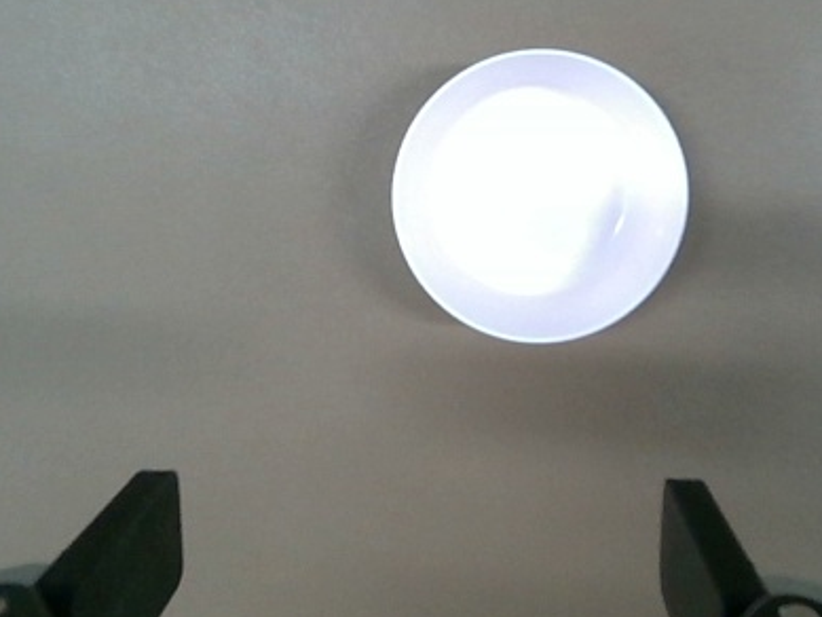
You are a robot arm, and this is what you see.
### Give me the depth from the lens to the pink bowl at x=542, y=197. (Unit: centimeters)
37.7 centimeters

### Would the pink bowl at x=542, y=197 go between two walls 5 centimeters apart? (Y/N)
N

